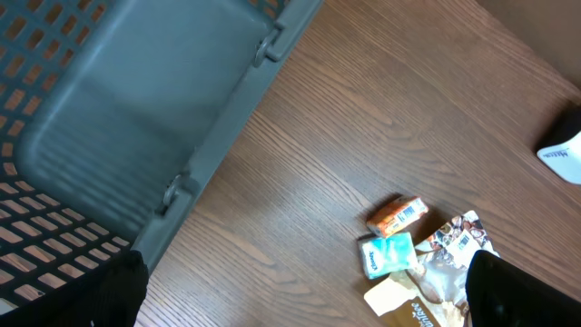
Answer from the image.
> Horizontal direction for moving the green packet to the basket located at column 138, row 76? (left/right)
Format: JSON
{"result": "left"}
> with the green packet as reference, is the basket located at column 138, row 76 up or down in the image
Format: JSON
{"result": "up"}
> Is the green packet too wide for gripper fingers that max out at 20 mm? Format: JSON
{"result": true}
